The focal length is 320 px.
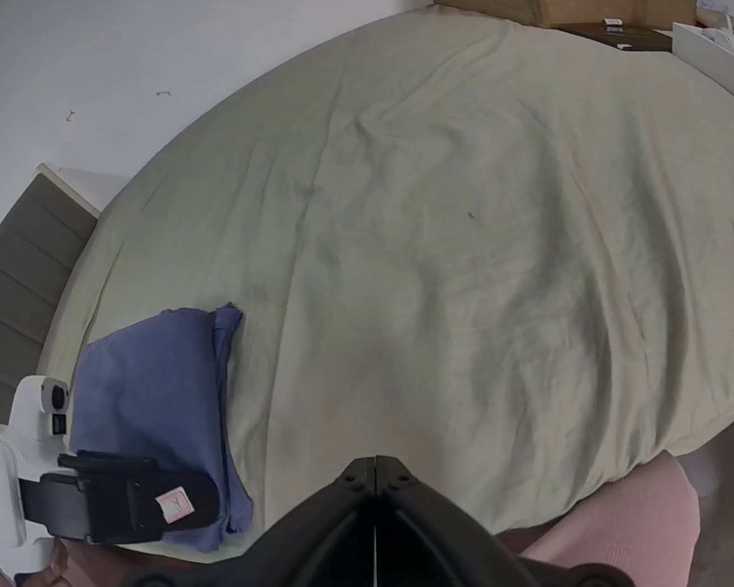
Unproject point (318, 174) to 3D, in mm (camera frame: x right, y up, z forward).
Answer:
(-50, 124, 317)

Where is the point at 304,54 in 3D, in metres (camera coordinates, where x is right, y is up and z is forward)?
(-0.189, 0.732, 0.788)

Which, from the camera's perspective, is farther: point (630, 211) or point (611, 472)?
point (630, 211)

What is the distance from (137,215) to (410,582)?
0.793 meters

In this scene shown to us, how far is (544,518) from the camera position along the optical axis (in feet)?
0.364

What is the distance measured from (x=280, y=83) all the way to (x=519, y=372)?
2.616 feet

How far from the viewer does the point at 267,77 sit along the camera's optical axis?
0.778 meters

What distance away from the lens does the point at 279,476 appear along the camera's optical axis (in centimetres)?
16.8

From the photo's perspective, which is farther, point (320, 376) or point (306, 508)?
point (320, 376)

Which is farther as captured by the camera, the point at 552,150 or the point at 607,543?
the point at 552,150

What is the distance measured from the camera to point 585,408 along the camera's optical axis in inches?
4.94

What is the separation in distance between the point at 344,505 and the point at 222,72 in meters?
1.199

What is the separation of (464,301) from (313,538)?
0.508 ft

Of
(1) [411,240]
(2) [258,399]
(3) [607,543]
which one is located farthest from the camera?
(1) [411,240]

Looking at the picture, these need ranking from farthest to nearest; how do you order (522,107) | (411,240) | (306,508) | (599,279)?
(522,107) > (411,240) > (599,279) > (306,508)

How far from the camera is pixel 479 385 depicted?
155 millimetres

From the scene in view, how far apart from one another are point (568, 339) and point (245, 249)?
0.282 metres

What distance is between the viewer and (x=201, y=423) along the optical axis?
181mm

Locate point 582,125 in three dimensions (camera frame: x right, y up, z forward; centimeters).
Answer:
(19.3, 16.0, 22.2)

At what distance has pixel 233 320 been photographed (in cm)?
24.0

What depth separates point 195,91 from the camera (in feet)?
2.791

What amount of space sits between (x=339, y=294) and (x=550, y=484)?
17.5 cm

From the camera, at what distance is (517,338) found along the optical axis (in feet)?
0.520
